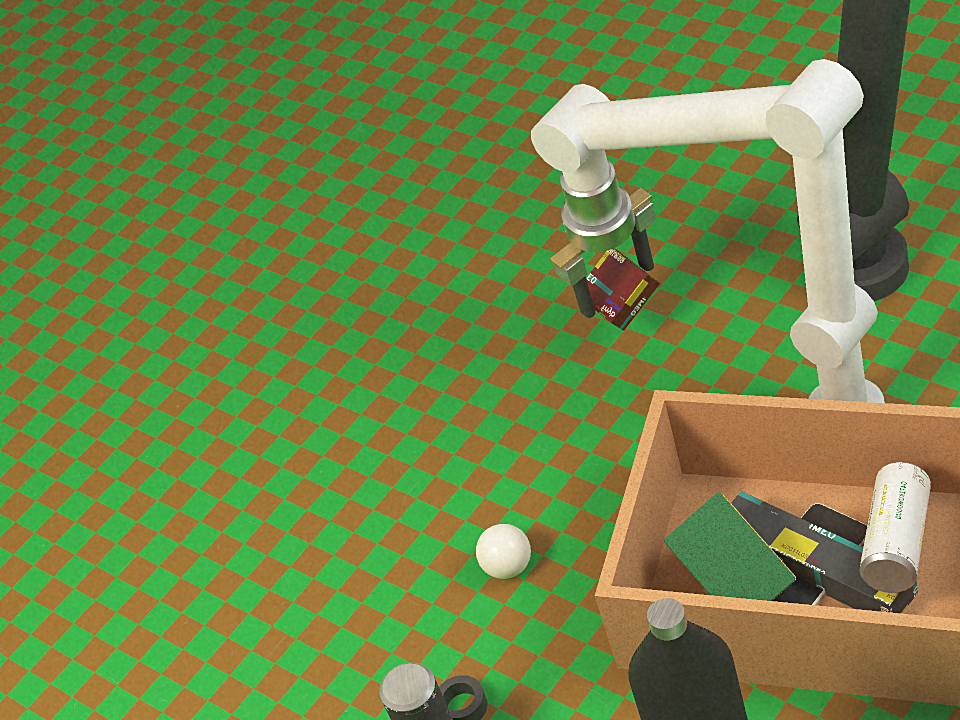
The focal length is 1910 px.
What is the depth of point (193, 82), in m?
2.73
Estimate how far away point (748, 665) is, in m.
1.80
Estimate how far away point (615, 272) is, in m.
2.11
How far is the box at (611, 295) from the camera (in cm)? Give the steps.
Actual span ≈ 6.6 cm
Edges: (598, 312), (635, 264)
Span in the image = √((635 - 598)² + (312 - 264)²) = 61 px
Distance = focal length × actual span / span in the image = 1910 × 6.6 / 61 = 206.7 cm
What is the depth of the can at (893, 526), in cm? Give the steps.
Actual span ≈ 5.2 cm
Edges: (868, 522), (923, 532)
Span in the image = √((923 - 868)² + (532 - 522)²) = 56 px
Distance = focal length × actual span / span in the image = 1910 × 5.2 / 56 = 177.4 cm
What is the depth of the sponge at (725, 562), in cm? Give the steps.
Actual span ≈ 7.4 cm
Edges: (701, 584), (758, 534)
Span in the image = √((758 - 701)² + (584 - 534)²) = 76 px
Distance = focal length × actual span / span in the image = 1910 × 7.4 / 76 = 186.0 cm
